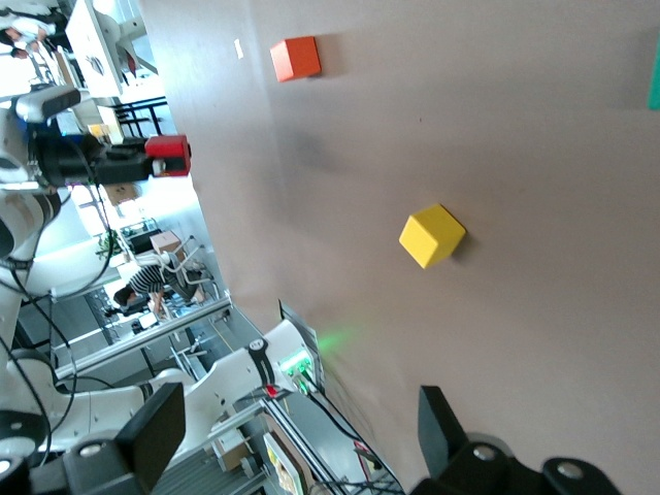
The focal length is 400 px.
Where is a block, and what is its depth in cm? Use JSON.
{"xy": [431, 234], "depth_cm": 43.8}
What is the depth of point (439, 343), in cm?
57.6
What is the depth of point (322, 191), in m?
0.696
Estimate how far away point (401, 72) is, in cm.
45.5
